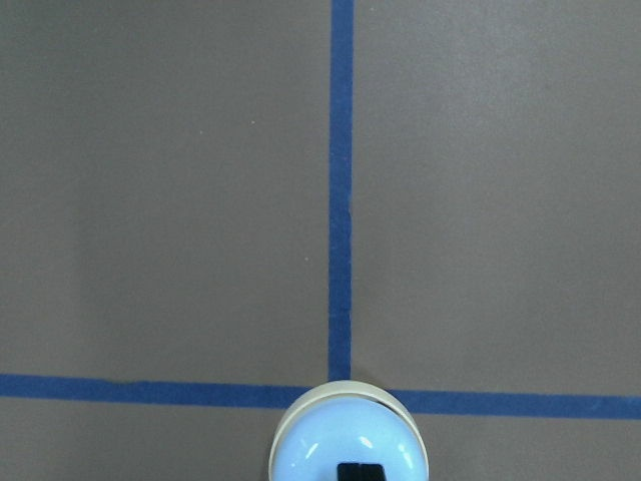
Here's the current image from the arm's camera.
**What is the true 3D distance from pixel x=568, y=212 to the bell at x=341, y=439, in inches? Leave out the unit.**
5

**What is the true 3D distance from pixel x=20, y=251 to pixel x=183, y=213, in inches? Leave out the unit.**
3

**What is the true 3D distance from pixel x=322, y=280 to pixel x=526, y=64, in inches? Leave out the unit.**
5

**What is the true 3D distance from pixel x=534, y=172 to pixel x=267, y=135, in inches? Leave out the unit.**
5

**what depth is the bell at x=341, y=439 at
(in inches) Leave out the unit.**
7

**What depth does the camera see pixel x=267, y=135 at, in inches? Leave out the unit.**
8

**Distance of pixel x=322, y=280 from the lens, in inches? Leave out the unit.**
8

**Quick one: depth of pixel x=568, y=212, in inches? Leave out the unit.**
8

